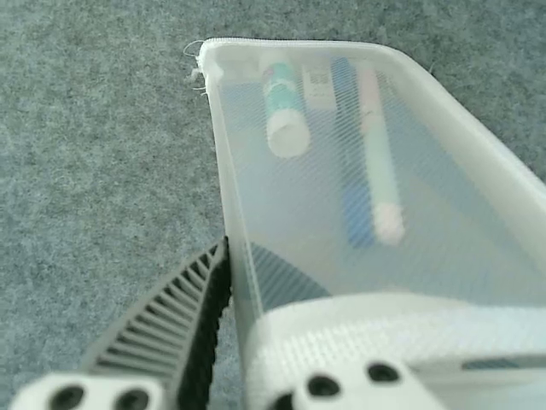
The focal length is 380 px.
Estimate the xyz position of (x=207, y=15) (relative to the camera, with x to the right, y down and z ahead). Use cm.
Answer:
(-4.2, -12.5, 25.2)

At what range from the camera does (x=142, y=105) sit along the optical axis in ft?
0.799

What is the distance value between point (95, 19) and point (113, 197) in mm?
118

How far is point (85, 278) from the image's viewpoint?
238mm

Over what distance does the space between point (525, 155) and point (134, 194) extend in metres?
0.256

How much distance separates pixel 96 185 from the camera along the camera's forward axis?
24.0 cm

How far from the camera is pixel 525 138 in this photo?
0.259m

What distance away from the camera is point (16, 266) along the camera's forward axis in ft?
0.781

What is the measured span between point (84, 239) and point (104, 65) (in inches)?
4.37

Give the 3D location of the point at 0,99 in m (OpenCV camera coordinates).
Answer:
(-0.175, -0.069, 0.247)

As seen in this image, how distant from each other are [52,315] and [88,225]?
0.192 feet

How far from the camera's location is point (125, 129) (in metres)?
0.242

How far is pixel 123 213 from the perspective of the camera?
239mm

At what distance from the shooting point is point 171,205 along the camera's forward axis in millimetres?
240
